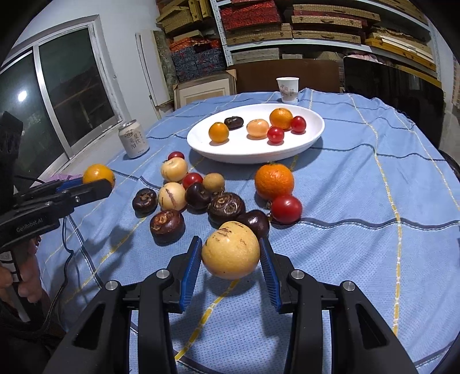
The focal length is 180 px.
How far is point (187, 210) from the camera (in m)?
0.22
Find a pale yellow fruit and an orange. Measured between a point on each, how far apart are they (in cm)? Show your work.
Pale yellow fruit: at (230, 253), depth ~ 10.1 cm
Orange: at (273, 179), depth ~ 18.0 cm
Difference in the image plane ~ 6.8 cm
Depth difference = 18.0 - 10.1 = 7.9 cm
Straight-line distance = sqrt(difference in the image plane**2 + depth difference**2) = sqrt(6.8**2 + 7.9**2) = 10.4 cm
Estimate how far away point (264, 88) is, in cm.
119.0
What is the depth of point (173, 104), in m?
1.56
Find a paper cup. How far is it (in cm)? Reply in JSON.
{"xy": [288, 85], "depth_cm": 44.4}
